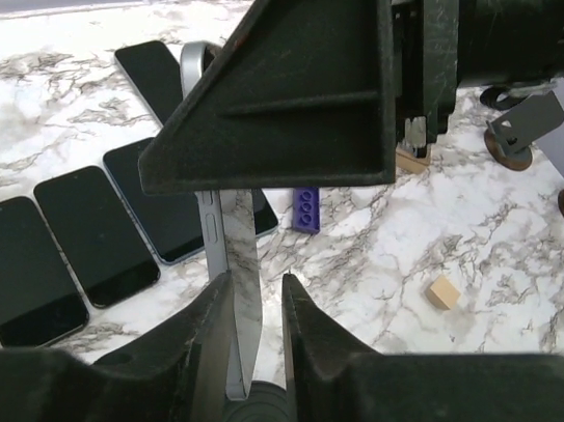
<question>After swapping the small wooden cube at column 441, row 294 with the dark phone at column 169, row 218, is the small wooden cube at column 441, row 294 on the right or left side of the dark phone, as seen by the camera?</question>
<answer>left</answer>
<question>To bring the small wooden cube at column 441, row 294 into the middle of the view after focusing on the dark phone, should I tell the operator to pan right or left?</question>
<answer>right</answer>
